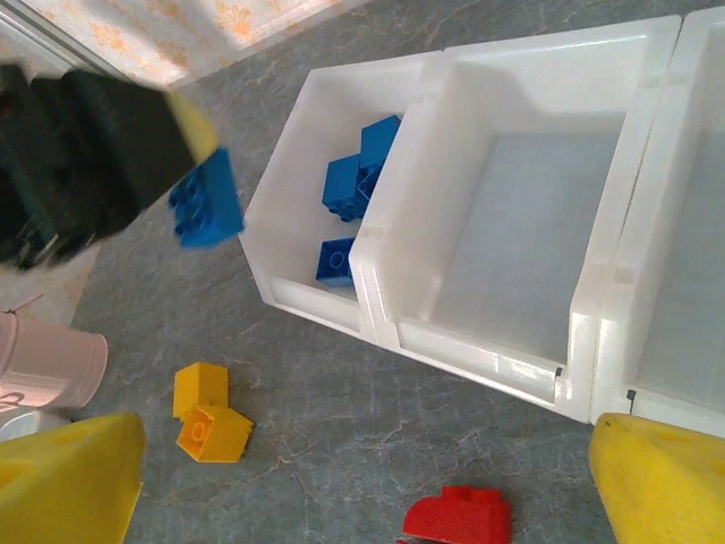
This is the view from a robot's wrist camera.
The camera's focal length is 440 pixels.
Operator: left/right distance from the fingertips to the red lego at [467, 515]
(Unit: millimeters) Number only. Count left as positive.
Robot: -48
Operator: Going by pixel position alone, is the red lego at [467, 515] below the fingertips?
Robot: yes
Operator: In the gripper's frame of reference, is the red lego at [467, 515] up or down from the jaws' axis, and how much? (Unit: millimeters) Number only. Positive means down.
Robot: 129
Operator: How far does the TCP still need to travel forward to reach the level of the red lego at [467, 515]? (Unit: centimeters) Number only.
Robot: 7.1
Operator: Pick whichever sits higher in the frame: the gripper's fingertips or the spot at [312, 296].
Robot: the spot at [312, 296]
